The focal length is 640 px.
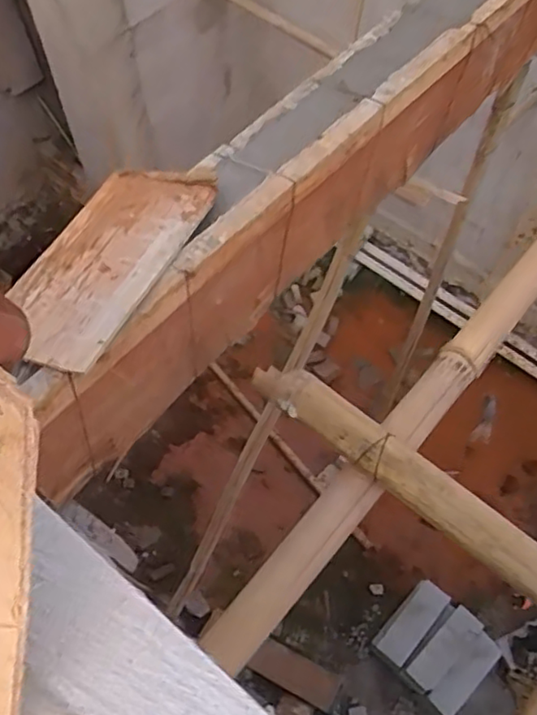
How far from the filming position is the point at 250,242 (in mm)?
1188

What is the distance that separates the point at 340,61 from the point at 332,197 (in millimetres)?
353

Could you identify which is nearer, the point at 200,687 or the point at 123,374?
the point at 200,687

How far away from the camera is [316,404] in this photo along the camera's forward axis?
39.14 inches

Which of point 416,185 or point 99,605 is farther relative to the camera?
point 416,185

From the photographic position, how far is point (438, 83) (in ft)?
4.509

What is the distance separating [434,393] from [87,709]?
816mm

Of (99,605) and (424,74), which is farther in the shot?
(424,74)

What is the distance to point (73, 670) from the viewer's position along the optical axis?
1.264ft

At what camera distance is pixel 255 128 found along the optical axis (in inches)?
50.32

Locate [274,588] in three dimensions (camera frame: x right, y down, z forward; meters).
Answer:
(0.010, 0.379, 1.025)

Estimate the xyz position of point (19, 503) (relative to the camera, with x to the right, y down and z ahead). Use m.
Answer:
(-0.099, 0.058, 0.254)

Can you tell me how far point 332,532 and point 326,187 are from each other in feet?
2.110

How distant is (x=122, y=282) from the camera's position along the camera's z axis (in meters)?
1.008

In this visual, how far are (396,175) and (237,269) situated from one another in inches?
19.43

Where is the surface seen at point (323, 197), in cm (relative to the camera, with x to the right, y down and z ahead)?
(10.6, -30.5, 122.9)

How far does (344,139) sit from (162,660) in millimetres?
1016

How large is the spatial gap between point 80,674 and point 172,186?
2.917 ft

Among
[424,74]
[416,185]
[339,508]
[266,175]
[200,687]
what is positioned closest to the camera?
[200,687]

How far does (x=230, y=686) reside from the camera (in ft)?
1.230

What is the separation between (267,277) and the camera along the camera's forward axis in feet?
4.216

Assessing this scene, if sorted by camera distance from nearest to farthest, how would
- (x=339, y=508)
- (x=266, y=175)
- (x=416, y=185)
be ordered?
(x=339, y=508), (x=266, y=175), (x=416, y=185)

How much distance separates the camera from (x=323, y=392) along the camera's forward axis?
1.001m
